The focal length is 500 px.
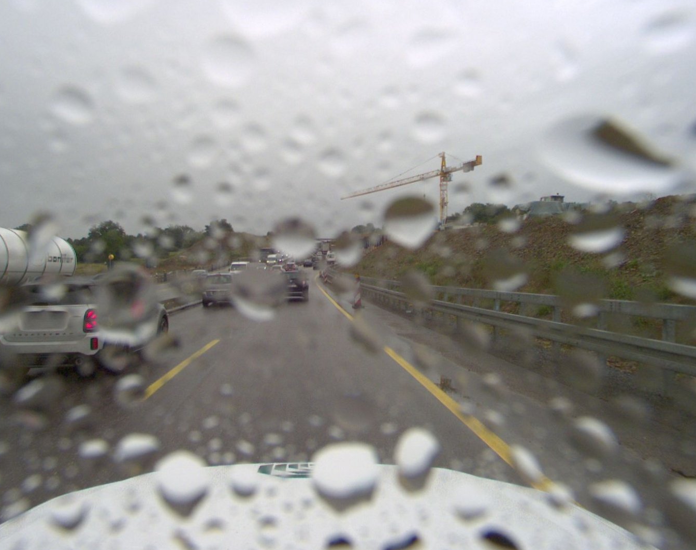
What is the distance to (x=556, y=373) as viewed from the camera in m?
8.07

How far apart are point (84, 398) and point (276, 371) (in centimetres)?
282

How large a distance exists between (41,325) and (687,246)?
17.9m

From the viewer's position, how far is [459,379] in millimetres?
7274

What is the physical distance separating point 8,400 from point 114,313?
1.83 m

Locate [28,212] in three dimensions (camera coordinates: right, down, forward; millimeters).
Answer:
(-4375, -842, 6366)

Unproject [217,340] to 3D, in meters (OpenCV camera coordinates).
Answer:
(-3.12, 1.51, 11.51)

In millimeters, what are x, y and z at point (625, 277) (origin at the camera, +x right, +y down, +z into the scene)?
(7985, 72, 15829)

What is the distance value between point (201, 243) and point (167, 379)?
16.3m

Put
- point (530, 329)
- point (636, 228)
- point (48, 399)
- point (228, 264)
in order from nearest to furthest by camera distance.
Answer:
point (48, 399) → point (530, 329) → point (636, 228) → point (228, 264)

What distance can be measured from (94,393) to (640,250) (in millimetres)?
18342

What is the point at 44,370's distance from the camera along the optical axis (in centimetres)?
599

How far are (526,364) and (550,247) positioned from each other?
18.5 m

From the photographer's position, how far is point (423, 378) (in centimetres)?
739

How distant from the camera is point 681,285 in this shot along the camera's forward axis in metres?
14.5

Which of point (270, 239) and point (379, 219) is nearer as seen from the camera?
point (379, 219)

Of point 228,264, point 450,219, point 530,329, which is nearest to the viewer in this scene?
point 530,329

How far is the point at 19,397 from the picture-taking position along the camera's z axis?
6.28 metres

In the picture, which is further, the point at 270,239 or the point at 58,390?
the point at 270,239

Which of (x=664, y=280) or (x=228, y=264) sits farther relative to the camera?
(x=228, y=264)

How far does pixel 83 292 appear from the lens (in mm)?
6493

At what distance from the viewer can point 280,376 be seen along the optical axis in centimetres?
744

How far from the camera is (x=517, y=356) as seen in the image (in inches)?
381
